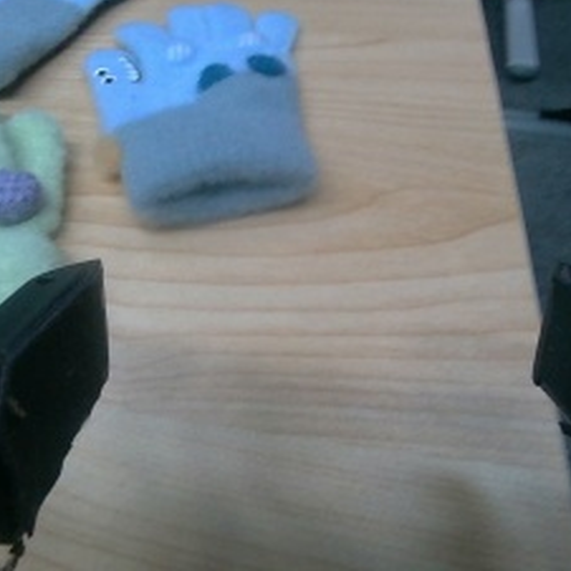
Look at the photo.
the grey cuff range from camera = 18 centimeters
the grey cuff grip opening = 6 centimeters
